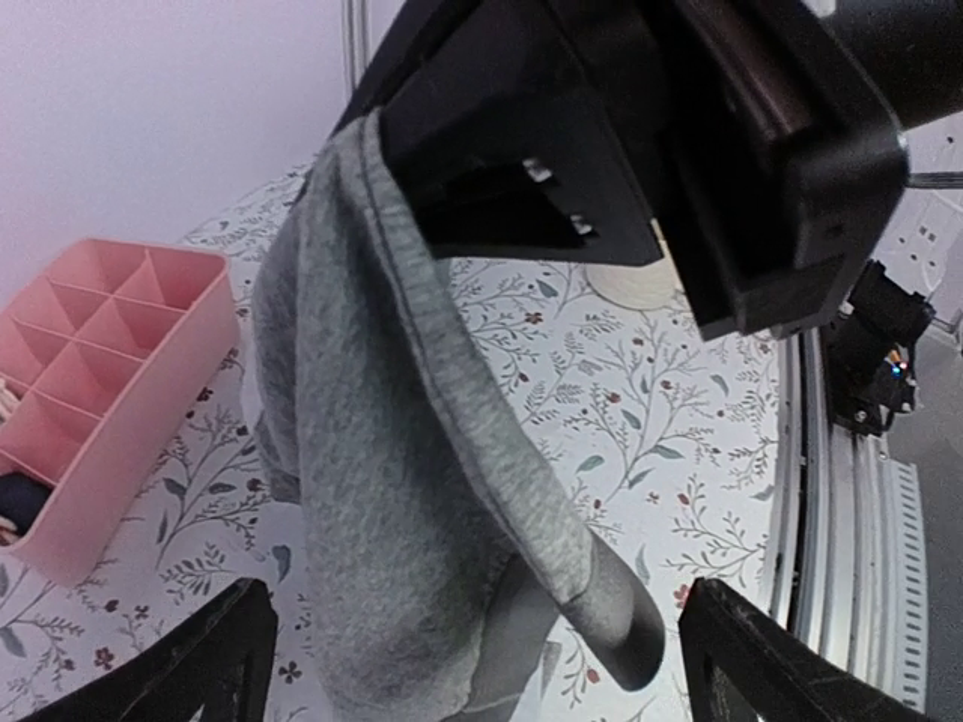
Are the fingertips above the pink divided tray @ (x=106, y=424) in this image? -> No.
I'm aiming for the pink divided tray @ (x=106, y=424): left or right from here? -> Left.
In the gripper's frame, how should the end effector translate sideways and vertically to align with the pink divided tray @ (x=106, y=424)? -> 24.7 cm left and 7.4 cm down.
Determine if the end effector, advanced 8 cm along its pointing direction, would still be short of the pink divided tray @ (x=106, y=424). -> Yes.
